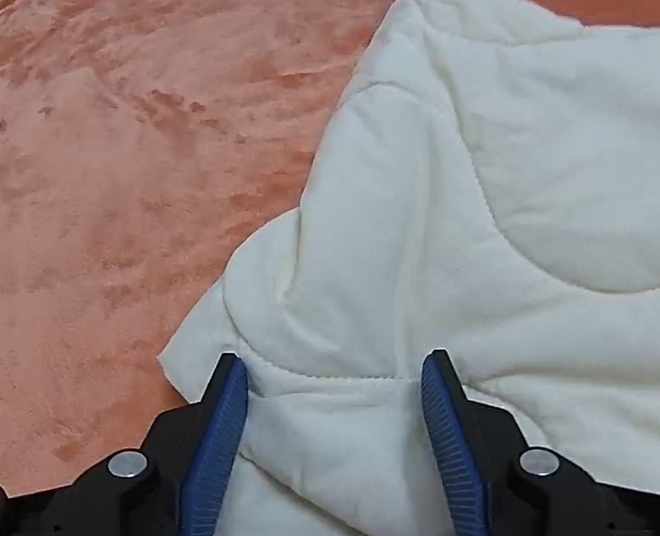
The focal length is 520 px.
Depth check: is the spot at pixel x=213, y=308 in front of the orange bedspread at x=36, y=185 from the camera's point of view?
Yes
